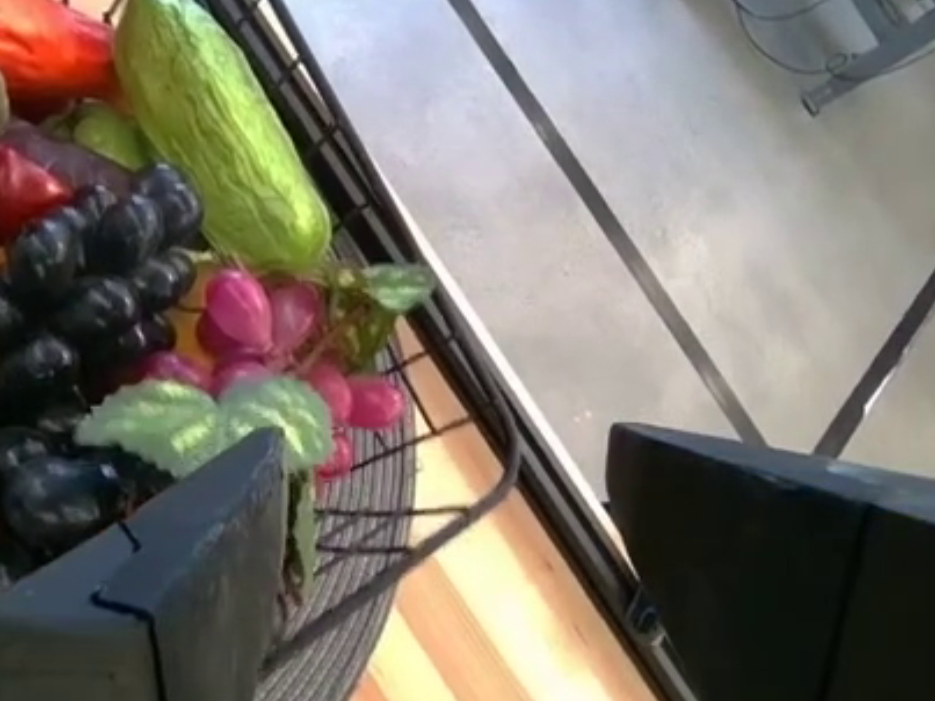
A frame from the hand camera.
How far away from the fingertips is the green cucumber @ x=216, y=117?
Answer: 18.2 centimetres.
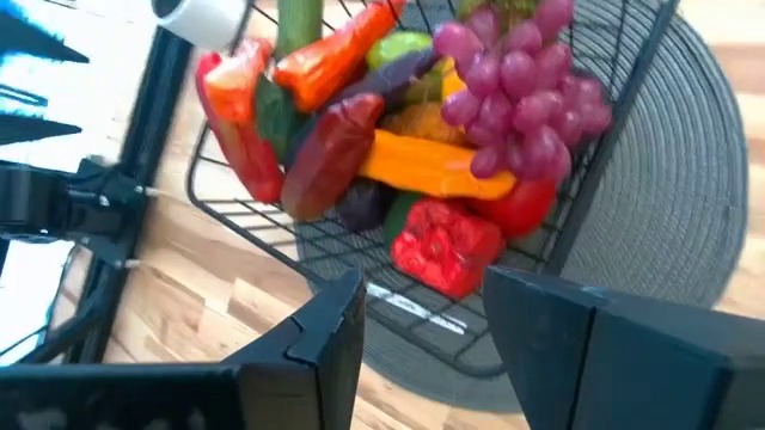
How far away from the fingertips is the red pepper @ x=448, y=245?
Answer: 14.2 centimetres.
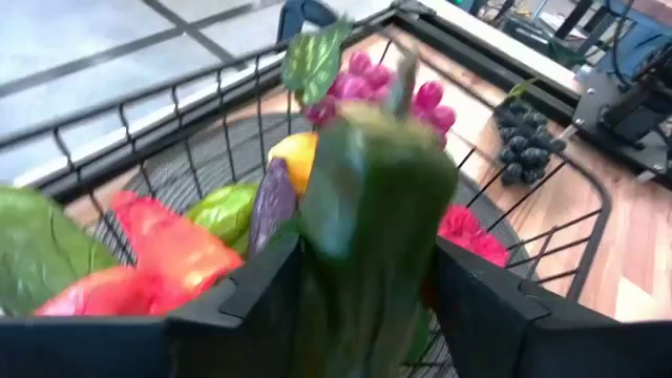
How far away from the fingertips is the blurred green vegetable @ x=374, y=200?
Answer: 3.3 centimetres.
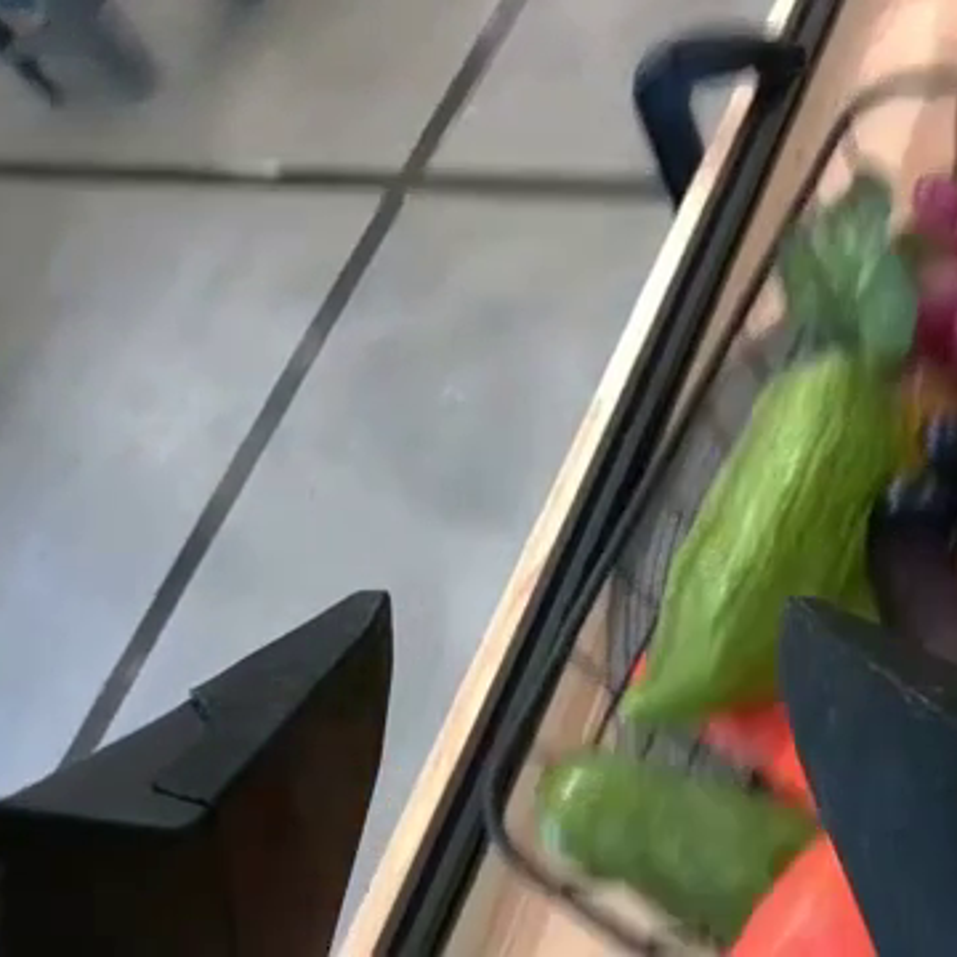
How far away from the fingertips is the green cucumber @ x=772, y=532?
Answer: 14.4 centimetres.
